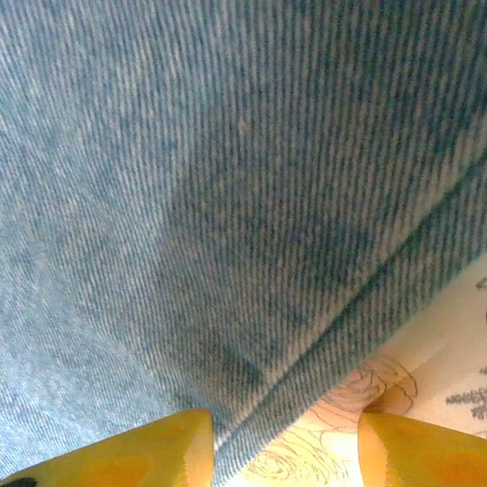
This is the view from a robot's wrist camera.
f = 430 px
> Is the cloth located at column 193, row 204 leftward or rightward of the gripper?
Looks like left.
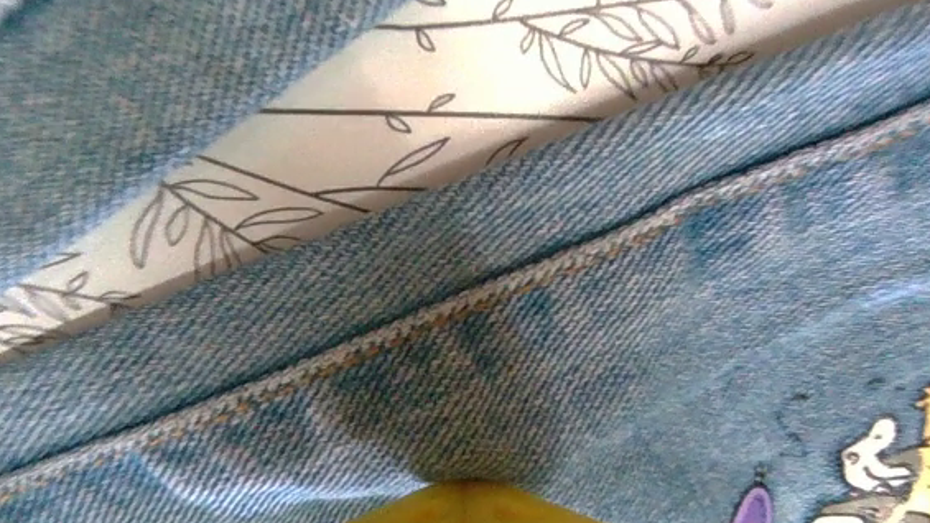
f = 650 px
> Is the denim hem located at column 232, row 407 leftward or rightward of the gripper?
Looks like left.
